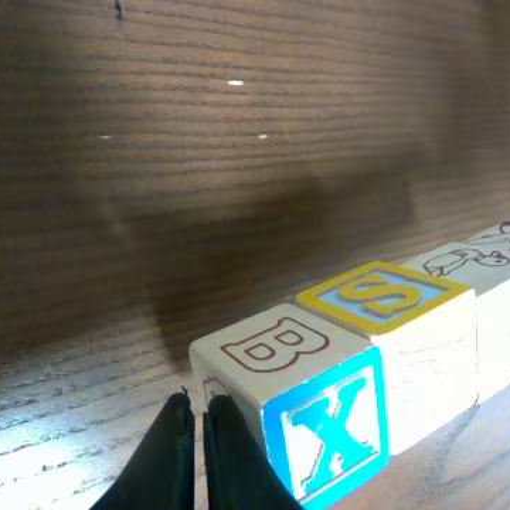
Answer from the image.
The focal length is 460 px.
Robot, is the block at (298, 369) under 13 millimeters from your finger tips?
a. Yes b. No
b
